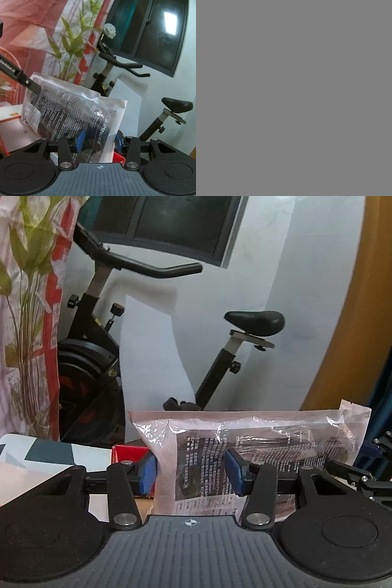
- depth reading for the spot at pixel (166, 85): 41 in
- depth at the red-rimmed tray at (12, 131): 10 in
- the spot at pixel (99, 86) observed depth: 43 in
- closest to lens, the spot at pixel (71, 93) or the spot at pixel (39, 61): the spot at pixel (71, 93)
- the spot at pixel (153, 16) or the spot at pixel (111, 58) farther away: the spot at pixel (153, 16)
